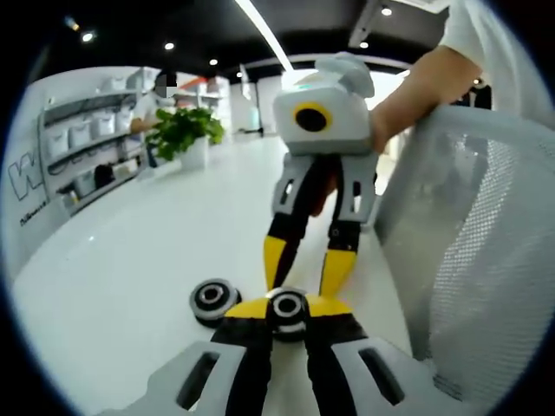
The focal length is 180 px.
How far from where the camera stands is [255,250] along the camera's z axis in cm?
20.8

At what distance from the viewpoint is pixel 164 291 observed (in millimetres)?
152

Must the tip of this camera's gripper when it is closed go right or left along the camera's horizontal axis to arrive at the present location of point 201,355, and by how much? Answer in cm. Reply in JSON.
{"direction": "left", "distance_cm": 3.4}

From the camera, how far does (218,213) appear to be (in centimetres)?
30.6

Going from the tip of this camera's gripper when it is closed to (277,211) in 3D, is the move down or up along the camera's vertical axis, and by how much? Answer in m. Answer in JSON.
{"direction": "up", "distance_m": 0.060}

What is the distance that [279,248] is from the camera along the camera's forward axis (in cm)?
14.6

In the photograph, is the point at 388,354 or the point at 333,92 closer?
the point at 388,354

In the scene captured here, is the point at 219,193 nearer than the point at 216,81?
Yes

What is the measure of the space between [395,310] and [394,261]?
86 millimetres

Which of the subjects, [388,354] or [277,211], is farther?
[277,211]

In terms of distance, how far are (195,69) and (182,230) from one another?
4.44 m

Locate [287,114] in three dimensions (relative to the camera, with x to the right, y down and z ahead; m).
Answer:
(0.003, -0.071, 0.120)

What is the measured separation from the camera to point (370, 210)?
0.13 meters

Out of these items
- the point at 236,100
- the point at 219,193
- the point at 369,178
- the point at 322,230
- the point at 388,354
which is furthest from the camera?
the point at 236,100

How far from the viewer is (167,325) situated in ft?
0.38

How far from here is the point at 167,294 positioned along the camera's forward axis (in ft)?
0.49

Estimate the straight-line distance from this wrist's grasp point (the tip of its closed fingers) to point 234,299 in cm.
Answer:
4.4

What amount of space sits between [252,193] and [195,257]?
8.03 inches

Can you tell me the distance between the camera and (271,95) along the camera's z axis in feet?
14.41

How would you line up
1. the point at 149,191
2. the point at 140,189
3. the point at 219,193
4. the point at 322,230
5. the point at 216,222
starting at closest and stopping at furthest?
the point at 322,230, the point at 216,222, the point at 219,193, the point at 149,191, the point at 140,189

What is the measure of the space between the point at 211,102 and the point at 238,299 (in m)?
4.41

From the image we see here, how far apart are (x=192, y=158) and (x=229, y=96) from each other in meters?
4.75

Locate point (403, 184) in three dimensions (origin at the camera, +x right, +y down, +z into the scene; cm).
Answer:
(16.4, -4.0, 21.2)

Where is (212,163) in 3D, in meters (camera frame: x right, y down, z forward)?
(-0.331, -0.231, 0.790)

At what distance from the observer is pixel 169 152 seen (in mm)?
632

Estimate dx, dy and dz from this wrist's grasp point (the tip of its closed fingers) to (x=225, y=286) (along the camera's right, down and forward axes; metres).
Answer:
(-0.052, 0.002, 0.024)

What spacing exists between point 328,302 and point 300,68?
5539mm
